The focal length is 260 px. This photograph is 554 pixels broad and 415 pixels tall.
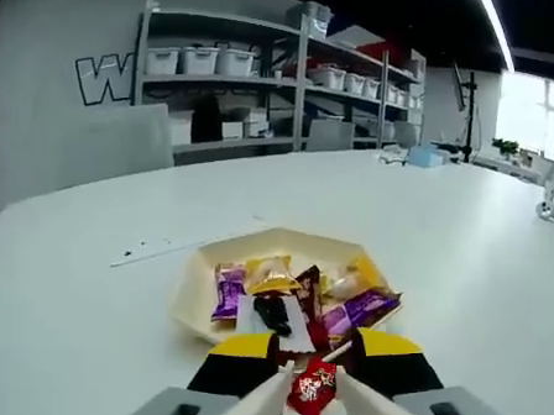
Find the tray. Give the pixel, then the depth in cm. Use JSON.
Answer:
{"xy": [191, 297], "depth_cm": 22.2}

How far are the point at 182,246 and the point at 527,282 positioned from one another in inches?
19.81

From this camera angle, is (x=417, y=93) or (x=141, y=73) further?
(x=417, y=93)

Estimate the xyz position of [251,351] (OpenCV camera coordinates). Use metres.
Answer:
(-0.011, 0.052, 0.086)

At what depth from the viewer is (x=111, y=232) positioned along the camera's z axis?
0.391 meters

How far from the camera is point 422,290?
0.832ft

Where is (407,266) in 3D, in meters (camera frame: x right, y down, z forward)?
(0.169, 0.077, 0.305)

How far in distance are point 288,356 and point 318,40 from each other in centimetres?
272.5

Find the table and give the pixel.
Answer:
[61, 337]

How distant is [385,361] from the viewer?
0.223 ft

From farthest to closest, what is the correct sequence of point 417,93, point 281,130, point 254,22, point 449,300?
1. point 417,93
2. point 281,130
3. point 254,22
4. point 449,300

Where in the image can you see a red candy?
[315, 384]

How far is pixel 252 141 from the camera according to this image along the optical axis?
2231mm

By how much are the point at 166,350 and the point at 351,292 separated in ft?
0.580

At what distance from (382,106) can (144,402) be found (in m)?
3.479

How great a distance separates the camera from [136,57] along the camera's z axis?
182.5 centimetres

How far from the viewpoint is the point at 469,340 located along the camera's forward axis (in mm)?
171

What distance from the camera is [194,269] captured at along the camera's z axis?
25.5 centimetres

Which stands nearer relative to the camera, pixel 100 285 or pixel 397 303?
pixel 397 303

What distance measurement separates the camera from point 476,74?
12.349 ft
